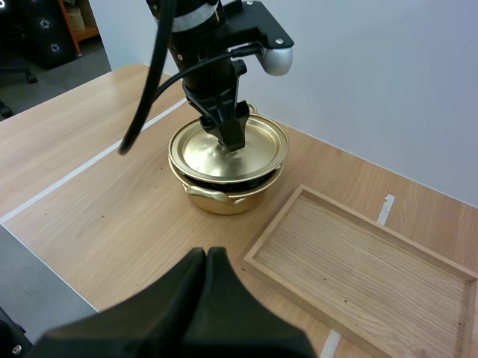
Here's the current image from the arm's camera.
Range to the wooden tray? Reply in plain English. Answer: 35.3 cm or so.
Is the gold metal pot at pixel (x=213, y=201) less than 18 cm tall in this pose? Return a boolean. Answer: true
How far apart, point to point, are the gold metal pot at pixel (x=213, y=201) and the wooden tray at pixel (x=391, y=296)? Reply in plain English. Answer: Just about 25.3 cm.
